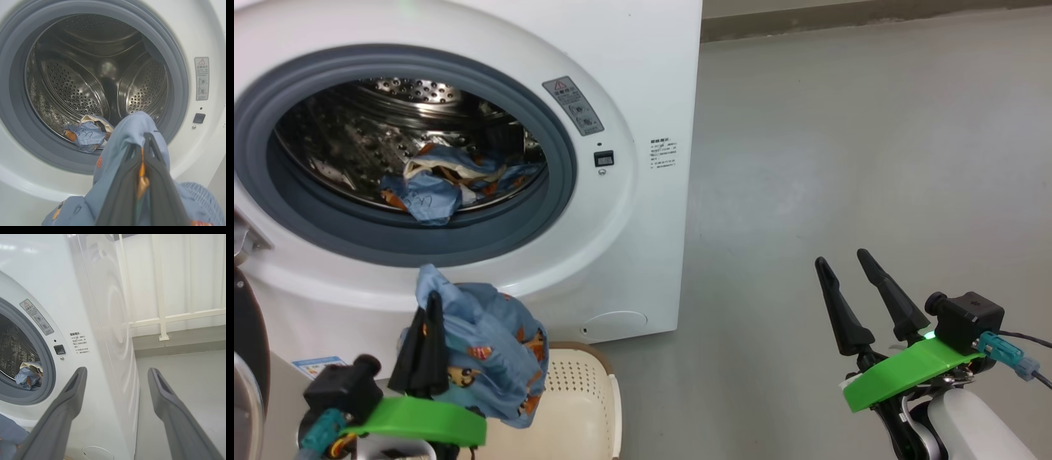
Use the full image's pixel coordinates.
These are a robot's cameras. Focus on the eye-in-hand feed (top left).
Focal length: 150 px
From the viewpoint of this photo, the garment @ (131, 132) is 10.1 centimetres away.
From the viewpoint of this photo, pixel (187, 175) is 33.6 centimetres away.
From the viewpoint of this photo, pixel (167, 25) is 22.6 centimetres away.
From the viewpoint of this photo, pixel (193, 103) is 27.9 centimetres away.
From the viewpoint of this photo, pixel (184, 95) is 27.2 centimetres away.
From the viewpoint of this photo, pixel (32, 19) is 23.3 centimetres away.
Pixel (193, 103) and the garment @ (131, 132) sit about 23.2 centimetres from each other.
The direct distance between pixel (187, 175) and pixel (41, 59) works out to 59.1 centimetres.
